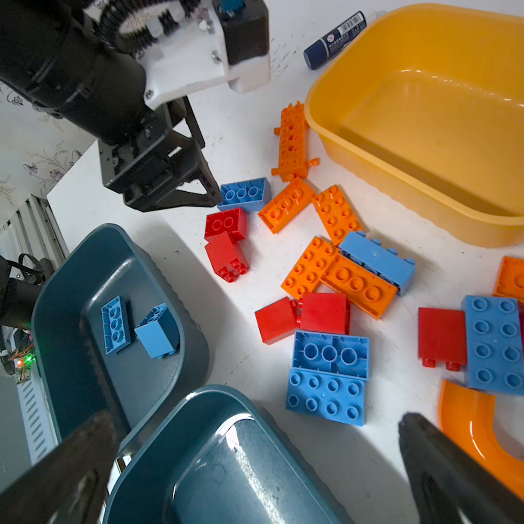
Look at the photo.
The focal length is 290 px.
Operator: If a marble started at the yellow tub at (488, 115) and rolled straight toward the right edge of the photo, would it cross the photo's centre line?
Robot: no
Operator: Suppose a sheet of paper hides the photo's left half. Would most of the blue brick at (494, 339) be hidden?
Robot: no
